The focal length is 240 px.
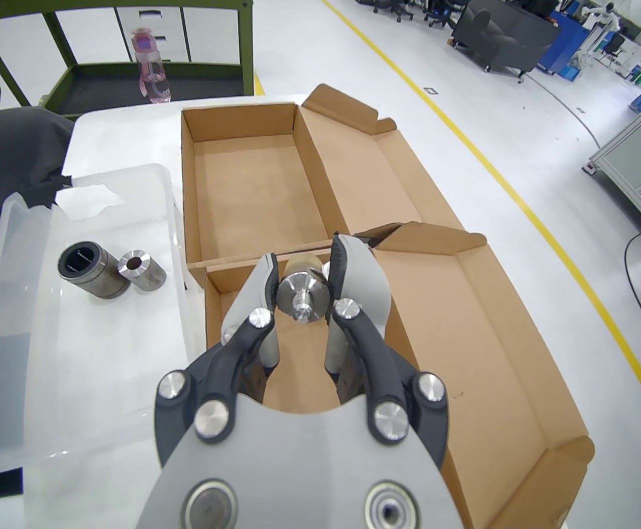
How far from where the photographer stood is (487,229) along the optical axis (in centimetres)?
130.7

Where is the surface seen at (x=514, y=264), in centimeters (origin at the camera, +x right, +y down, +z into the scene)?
(106.8, 5.0, 122.2)

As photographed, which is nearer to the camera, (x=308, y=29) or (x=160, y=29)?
(x=160, y=29)

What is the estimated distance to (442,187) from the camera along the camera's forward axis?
1.42 metres

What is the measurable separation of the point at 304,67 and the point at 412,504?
2.43 m

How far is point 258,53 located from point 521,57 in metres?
3.06

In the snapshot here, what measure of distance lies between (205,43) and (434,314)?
83.98 inches

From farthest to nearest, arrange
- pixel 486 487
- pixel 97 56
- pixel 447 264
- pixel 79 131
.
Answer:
pixel 97 56 > pixel 79 131 > pixel 447 264 > pixel 486 487

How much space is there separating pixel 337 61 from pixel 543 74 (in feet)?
11.57

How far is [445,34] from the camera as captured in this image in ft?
10.07

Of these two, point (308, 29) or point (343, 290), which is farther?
point (308, 29)

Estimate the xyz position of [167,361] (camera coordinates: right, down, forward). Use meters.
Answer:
(-0.183, 0.133, 0.293)

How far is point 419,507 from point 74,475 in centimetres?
38.3

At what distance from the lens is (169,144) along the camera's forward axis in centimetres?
46.2

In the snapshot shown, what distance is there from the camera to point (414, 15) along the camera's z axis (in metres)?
3.26

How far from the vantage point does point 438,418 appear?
6.3 cm

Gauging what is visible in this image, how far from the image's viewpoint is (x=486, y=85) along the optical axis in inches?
93.14

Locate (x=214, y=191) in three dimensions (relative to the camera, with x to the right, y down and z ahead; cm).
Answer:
(-17.6, -11.2, 41.8)

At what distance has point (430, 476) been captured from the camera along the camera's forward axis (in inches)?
1.90

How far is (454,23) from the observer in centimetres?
301.5

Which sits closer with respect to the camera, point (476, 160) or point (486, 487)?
point (486, 487)

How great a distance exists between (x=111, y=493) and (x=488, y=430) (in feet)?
1.39

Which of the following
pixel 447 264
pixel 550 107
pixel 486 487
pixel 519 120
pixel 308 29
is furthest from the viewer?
pixel 550 107
